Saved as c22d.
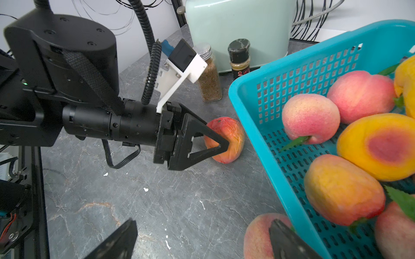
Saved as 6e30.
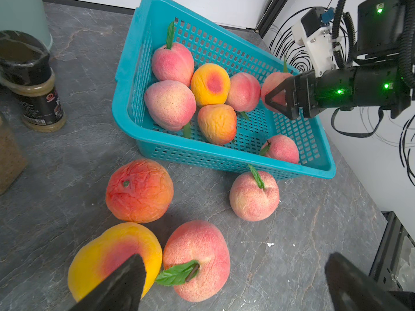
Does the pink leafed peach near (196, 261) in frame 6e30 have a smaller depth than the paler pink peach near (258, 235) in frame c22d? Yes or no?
no
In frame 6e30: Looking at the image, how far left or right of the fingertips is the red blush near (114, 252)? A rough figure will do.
left: 0.11m
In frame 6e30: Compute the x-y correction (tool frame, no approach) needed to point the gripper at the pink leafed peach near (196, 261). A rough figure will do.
left: 0.04m, then down: 0.11m
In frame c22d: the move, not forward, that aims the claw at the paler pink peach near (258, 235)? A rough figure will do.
right: 0.06m, then down: 0.07m
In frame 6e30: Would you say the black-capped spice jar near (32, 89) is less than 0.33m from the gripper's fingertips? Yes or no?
yes
